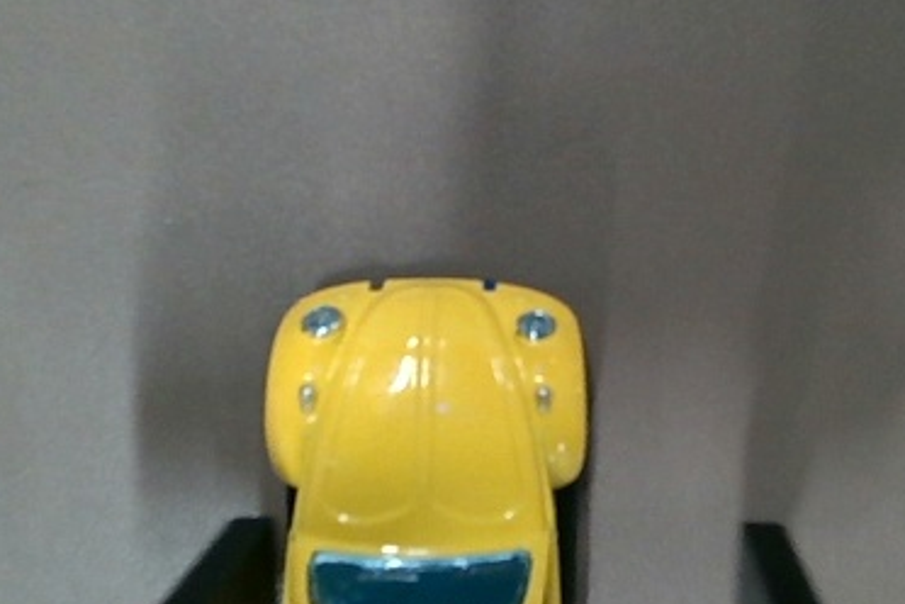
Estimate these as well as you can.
left/right + up/down from the gripper axis to the yellow beetle car @ (429, 398)
I need it in cm. Format: JSON Use signs: + is right and down.
Answer:
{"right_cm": -1.0, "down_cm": -3.8}
Depth estimate for the yellow beetle car @ (429, 398), please. I need it in cm. Format: JSON
Answer:
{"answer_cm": 13.1}
